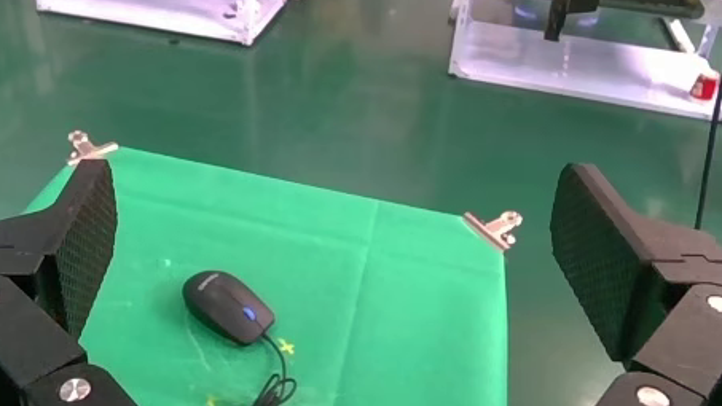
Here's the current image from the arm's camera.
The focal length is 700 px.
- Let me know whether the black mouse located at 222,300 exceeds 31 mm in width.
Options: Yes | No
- Yes
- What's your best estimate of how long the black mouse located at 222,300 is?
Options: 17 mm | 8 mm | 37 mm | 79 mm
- 79 mm
